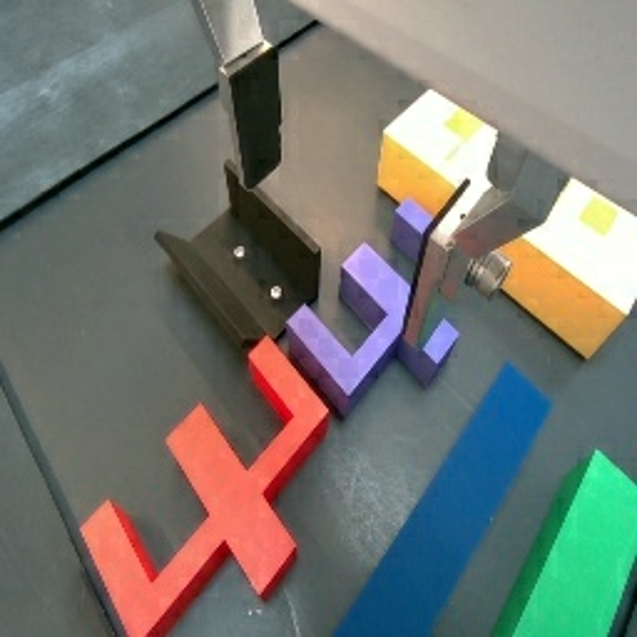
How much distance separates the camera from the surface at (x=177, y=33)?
The surface at (x=177, y=33) sits 46.2 centimetres from the camera.
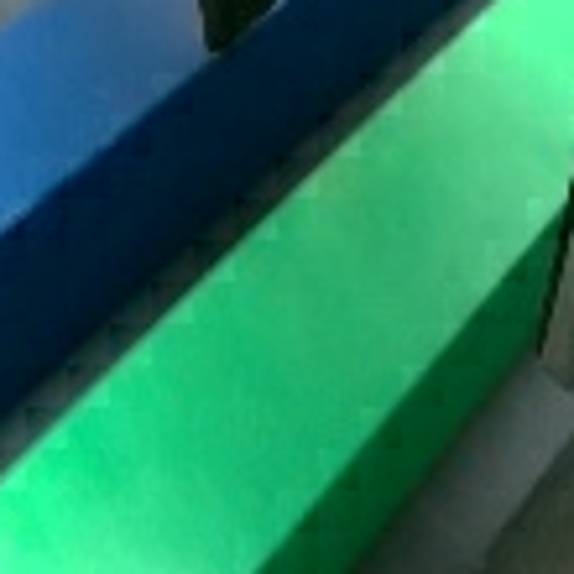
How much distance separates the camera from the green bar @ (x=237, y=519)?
The green bar @ (x=237, y=519) sits 12.6 centimetres from the camera.
